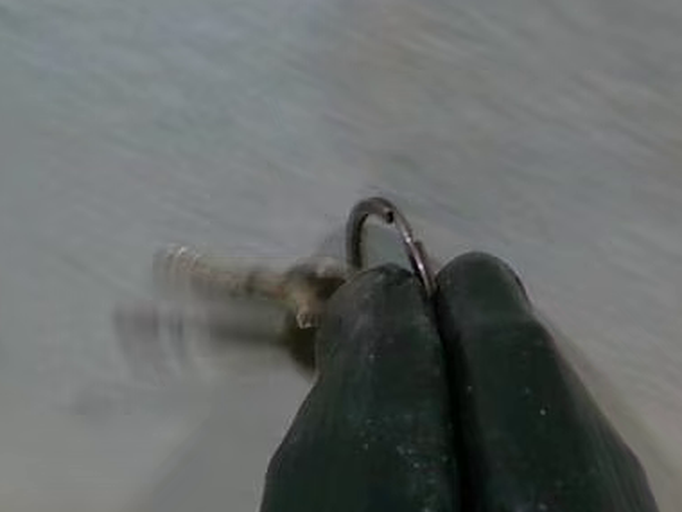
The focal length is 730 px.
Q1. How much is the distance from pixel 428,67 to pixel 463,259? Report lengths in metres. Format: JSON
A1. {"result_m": 0.026}

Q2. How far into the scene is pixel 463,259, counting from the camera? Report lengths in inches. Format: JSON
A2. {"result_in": 4.0}

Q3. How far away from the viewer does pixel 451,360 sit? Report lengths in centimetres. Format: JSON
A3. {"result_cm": 7.8}

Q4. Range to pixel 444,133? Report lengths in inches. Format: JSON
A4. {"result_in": 3.9}

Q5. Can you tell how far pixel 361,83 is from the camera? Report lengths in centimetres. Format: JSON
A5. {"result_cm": 10.0}

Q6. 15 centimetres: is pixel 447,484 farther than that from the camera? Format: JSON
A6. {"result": false}

